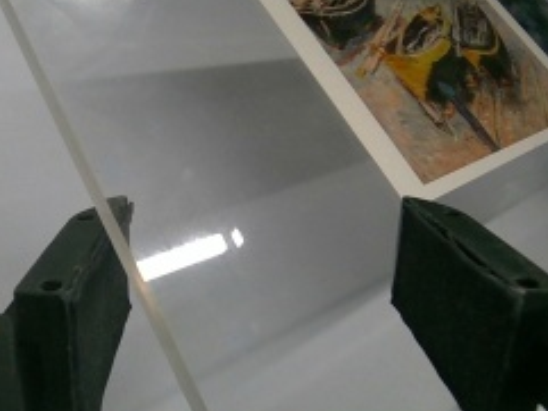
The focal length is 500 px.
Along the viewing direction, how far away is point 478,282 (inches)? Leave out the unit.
3.2
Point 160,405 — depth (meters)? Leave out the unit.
0.136
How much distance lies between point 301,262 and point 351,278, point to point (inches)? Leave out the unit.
0.9
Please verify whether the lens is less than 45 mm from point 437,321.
No
